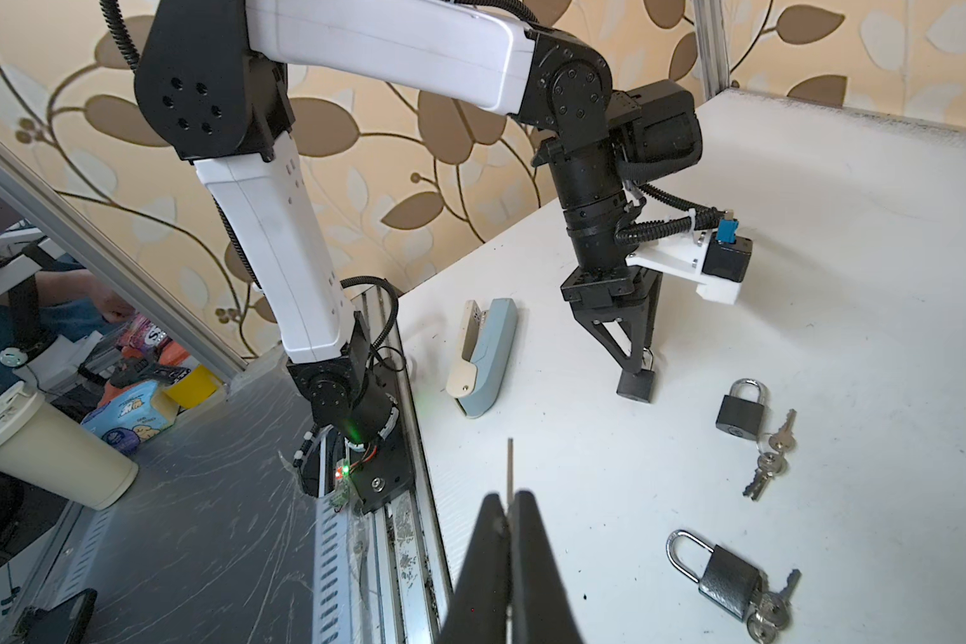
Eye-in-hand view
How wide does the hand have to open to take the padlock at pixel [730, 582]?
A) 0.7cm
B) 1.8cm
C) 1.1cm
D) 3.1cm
D
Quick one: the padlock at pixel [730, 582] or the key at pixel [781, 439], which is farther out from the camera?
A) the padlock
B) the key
B
